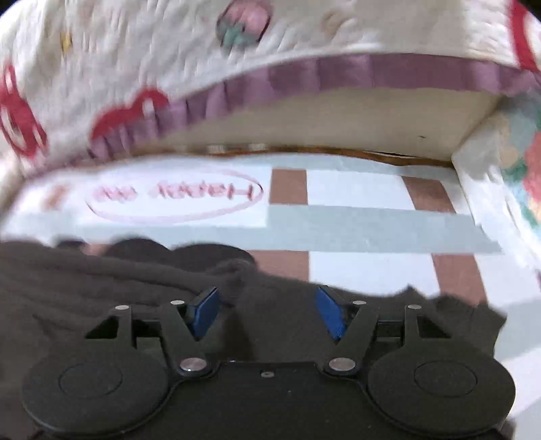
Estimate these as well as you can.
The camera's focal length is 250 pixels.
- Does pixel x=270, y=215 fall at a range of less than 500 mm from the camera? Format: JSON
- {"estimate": true}
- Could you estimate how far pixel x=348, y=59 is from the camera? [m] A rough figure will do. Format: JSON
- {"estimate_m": 0.25}
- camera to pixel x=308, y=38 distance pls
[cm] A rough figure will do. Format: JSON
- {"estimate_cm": 25}
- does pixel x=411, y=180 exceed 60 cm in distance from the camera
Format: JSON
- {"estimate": false}
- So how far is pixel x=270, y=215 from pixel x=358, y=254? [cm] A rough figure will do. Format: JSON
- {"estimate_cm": 9}
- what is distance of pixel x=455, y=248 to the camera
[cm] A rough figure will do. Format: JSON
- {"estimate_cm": 22}
